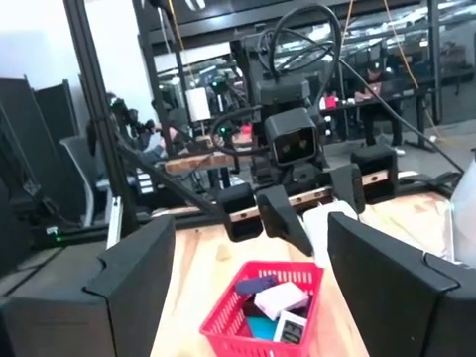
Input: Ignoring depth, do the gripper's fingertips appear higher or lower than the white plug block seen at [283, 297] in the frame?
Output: Higher.
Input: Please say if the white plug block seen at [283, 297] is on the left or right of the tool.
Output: Right.
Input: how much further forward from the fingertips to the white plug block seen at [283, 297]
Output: 21.4 centimetres.
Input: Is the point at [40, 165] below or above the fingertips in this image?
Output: Above.
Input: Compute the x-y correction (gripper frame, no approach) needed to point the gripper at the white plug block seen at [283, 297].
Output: Right: 5.6 centimetres, down: 21.7 centimetres.
